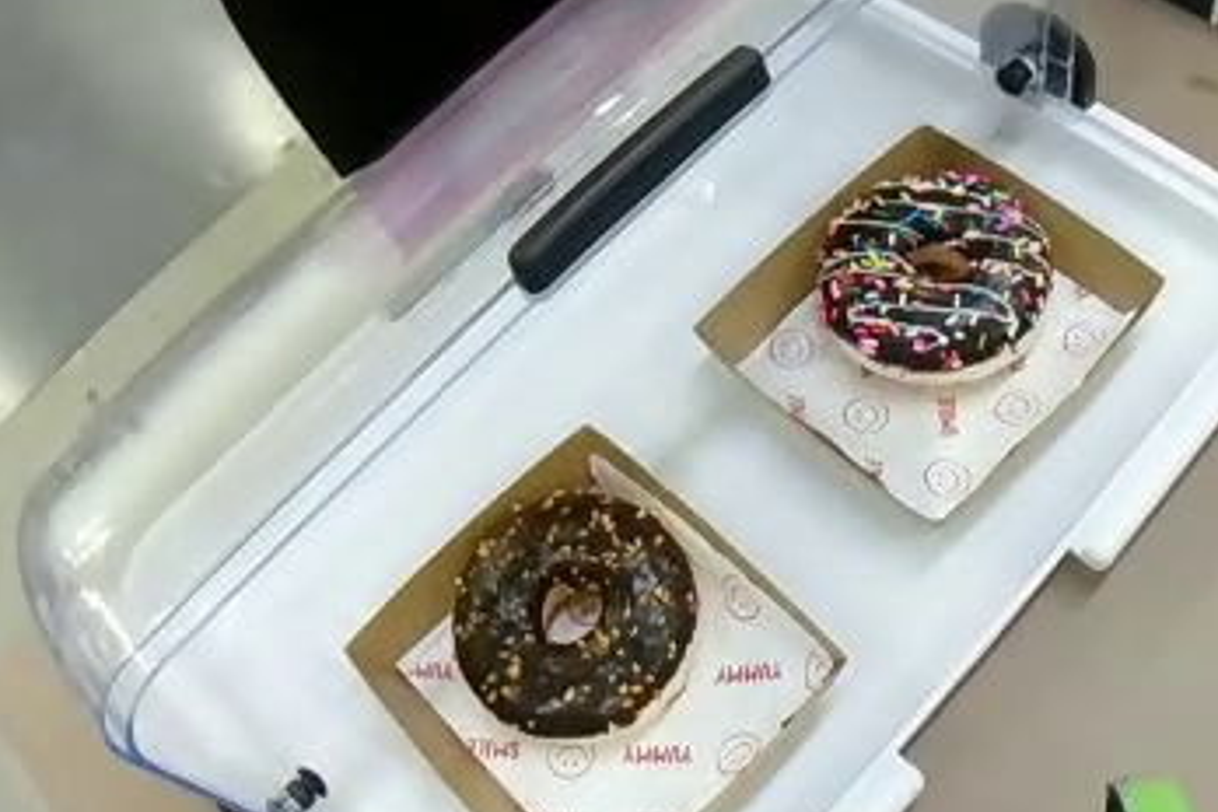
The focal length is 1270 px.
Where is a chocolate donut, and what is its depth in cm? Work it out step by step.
Pixel: (593, 558)
Edge pixels: (574, 491), (574, 736)
Span in the image = 736 − 491 = 245 px
True span ≈ 9.2 cm
Distance = focal length × true span ÷ span in the image = 1270 × 9.2 ÷ 245 = 47.7 cm
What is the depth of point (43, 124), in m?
2.020
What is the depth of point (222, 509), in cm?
31.9
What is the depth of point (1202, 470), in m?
0.480
